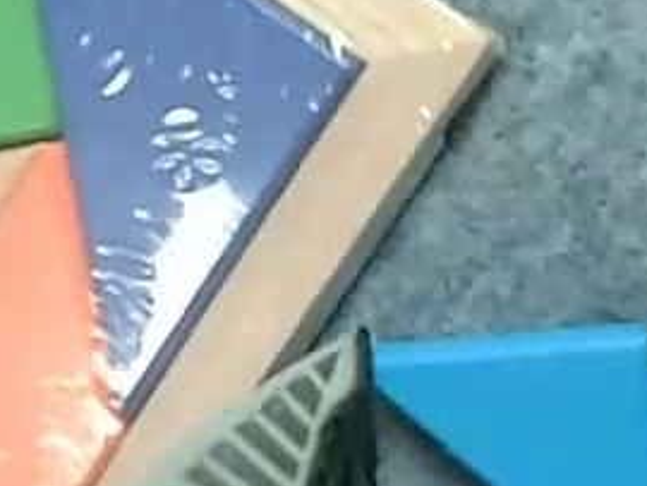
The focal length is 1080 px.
1. what's the real distance the point at <389, 68> to the light blue triangle at pixel <566, 420>
(in millimetres) No need to be exact.
Approximately 47 mm.
2. Need depth of the tray at pixel <406, 135> from the camera. (in millimetres) No need to be exact.
Approximately 131 mm.
3. Between the point at <641, 216> and the point at <190, 453>, which is at greater depth?
The point at <641, 216>.
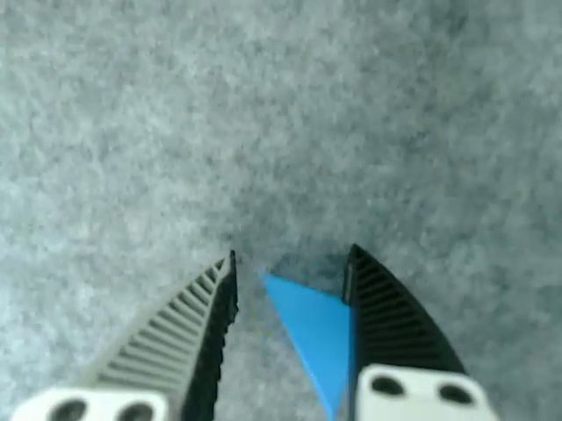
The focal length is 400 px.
4. what's the real distance the point at <22, 82> to the light blue triangle at pixel <312, 324>
(in millimetres) No need to be exact.
Approximately 108 mm.
5. Need depth of the light blue triangle at pixel <312, 324> from the camera. (in millimetres) No need to be exact.
Approximately 112 mm.
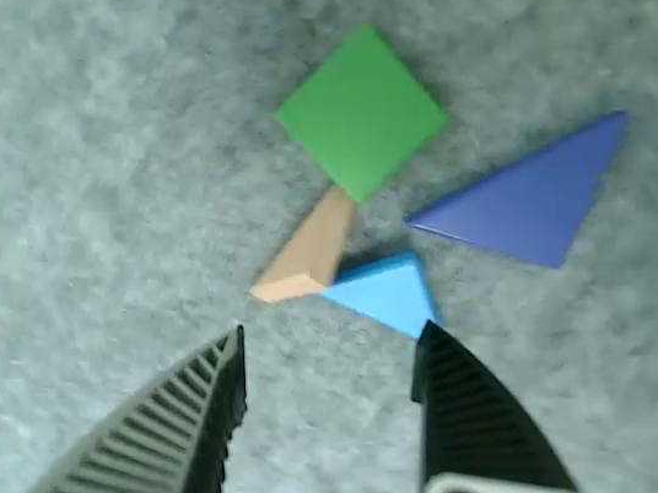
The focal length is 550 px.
6. what's the real distance the green square at pixel <362, 112> to the dark blue triangle at pixel <529, 195>
(in millimetres) No need to be exact.
Approximately 55 mm.
7. Need depth of the light blue triangle at pixel <382, 292> from the camera. (in millimetres) No need to be exact.
Approximately 180 mm.
